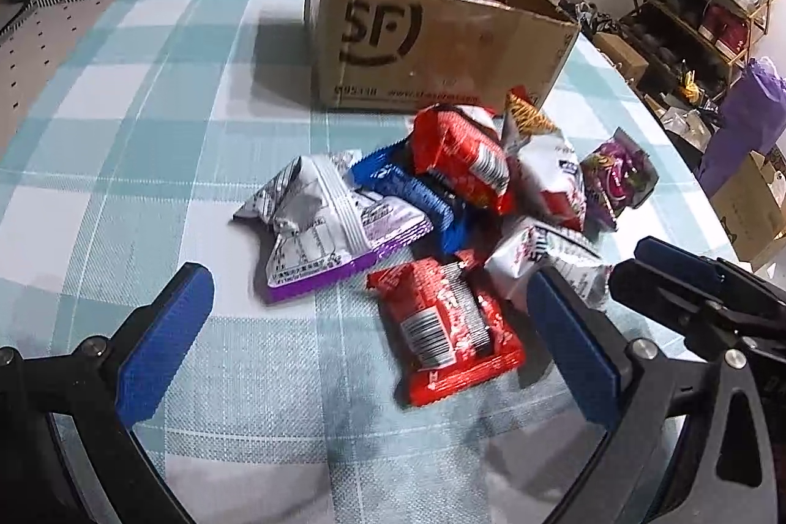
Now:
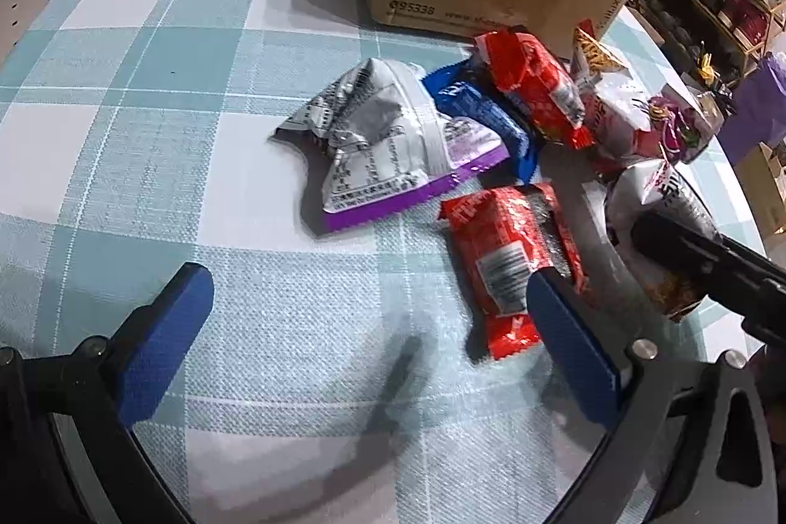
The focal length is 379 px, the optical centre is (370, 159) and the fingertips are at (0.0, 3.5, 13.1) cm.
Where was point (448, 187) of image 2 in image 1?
[374, 261]
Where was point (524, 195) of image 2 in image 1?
[442, 265]
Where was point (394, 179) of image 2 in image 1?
[321, 259]
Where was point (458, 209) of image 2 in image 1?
[383, 280]
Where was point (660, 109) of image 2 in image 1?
[605, 158]
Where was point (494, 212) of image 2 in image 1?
[413, 282]
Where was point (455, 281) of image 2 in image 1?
[385, 340]
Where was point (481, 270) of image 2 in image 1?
[405, 330]
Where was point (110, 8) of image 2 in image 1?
[96, 99]
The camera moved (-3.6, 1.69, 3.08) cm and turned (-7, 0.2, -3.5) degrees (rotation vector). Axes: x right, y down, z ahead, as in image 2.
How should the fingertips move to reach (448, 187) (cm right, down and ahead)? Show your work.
In image 1: (374, 261)
Lens distortion: small
Corrected for the turn = (374, 261) rotated by (7, -0.2, 3.5) degrees = (368, 213)
Disparity in x = 368 - 448 = -80 px
Pixels from centre = 368 - 370 = -2 px
Depth = (focal length * move right - pixels from centre * move ahead) / disparity = (379 * (-3.6) - (-2) * 3.08) / (-80) = (-1364.4 - (-6.16)) / (-80) = -1358.24 / (-80) = 17.0 cm
Right of the camera = (x - centre x) * depth / focal length = (448 - 370) * 17.0 / 379 = 3.5 cm
Down from the camera = (y - centre y) * depth / focal length = (187 - 159) * 17.0 / 379 = 1.3 cm
From the fingertips = (right, down, depth) - fingertips = (3.5, 1.3, 17.0) - (0.0, 3.5, 13.1) = (3.5, -2.2, 3.9) cm
Between the fingers? no
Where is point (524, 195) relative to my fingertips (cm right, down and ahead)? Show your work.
In image 1: (442, 265)
Lens distortion: too large to triangulate
Depth by eye ≈ 16.0 cm
Right of the camera ≈ 6.9 cm
Down from the camera ≈ 1.6 cm
From the fingertips = (right, down, depth) - fingertips = (6.9, 1.6, 16.0) - (0.0, 3.5, 13.1) = (6.9, -1.9, 2.9) cm
Between the fingers? no
